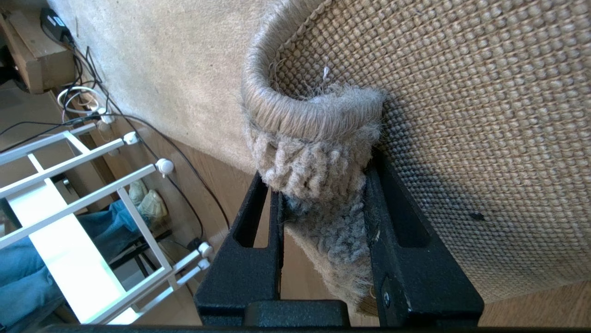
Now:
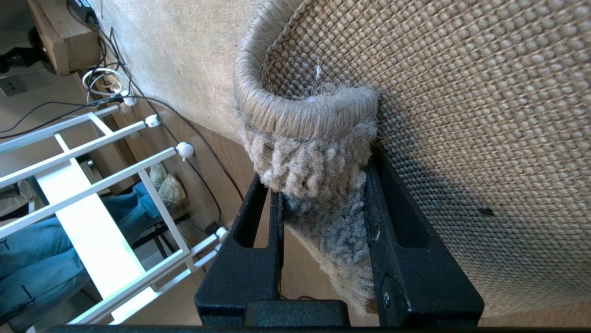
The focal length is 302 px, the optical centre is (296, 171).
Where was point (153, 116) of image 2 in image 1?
[132, 133]
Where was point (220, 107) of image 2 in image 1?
[199, 124]
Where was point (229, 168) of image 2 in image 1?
[210, 183]
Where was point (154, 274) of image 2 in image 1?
[135, 294]
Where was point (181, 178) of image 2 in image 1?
[161, 194]
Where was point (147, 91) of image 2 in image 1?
[125, 108]
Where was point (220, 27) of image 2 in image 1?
[195, 48]
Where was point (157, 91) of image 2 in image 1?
[135, 108]
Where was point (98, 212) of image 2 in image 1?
[74, 231]
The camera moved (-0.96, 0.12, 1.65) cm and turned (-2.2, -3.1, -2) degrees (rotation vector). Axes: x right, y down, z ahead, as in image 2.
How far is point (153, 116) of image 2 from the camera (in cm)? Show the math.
In image 1: (132, 133)
Lens distortion: small
Corrected for the turn = (132, 133) rotated by (2.2, 3.1, 2) degrees = (153, 117)
Parallax in y = 117 - 116 = 1 px, too small to triangulate
Estimated depth ~ 113.8 cm
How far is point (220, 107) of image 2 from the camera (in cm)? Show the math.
In image 1: (199, 124)
Lens distortion: small
Corrected for the turn = (199, 124) rotated by (2.2, 3.1, 2) degrees = (218, 110)
Parallax in y = 110 - 107 = 3 px, too small to triangulate
Estimated depth ~ 58.5 cm
